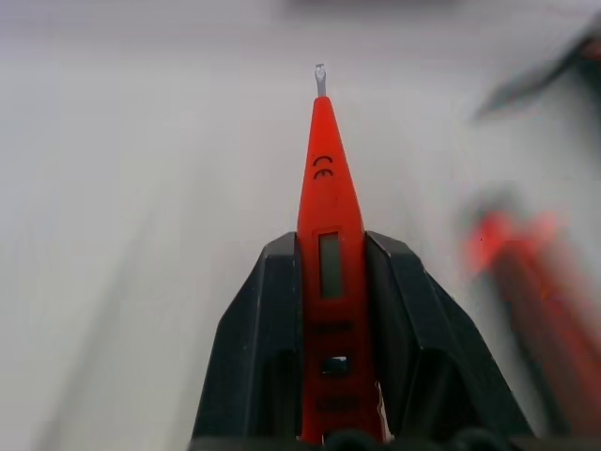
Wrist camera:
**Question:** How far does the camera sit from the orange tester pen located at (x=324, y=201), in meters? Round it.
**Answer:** Looking through the camera, the orange tester pen located at (x=324, y=201) is about 0.09 m away.

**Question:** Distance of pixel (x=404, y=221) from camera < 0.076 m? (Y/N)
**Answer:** N

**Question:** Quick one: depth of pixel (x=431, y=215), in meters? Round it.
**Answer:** The distance between the lens and pixel (x=431, y=215) is 0.18 m.

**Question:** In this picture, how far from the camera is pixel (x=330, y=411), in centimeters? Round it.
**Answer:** In this image, the depth of pixel (x=330, y=411) is roughly 7 cm.

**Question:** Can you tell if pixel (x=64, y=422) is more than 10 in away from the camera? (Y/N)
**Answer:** N

